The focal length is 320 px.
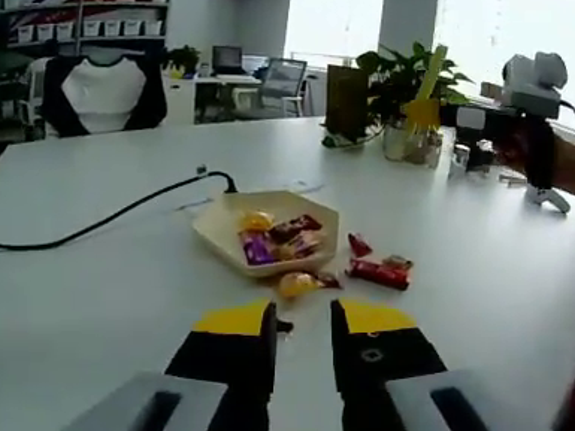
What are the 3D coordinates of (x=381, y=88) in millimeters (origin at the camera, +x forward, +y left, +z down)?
(878, -290, -385)

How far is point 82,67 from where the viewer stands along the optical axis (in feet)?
2.734

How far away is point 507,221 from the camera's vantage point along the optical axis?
56.3 cm

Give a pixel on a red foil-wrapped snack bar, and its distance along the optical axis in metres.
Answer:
(378, 273), 0.390 metres

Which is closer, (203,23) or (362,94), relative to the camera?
(362,94)

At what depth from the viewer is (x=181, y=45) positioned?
4.147 meters

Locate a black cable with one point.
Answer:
[73,236]

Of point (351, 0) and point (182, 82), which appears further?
point (351, 0)

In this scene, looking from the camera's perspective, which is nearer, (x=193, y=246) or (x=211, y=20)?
(x=193, y=246)

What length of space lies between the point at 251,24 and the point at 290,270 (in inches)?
199.92

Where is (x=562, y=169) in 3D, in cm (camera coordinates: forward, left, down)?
(23.9, -29.3, -3.4)

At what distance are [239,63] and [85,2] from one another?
2.793 meters

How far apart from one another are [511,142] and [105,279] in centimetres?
49.2

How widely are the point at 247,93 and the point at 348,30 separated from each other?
1.367m

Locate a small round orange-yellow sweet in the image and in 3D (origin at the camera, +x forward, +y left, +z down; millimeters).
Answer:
[296, 285], at (340, -9, 77)

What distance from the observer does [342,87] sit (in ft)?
3.336

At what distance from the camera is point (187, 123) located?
270.6cm

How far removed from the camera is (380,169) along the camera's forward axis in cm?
80.7

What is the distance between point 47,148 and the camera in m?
0.702

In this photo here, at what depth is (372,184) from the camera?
0.701 meters
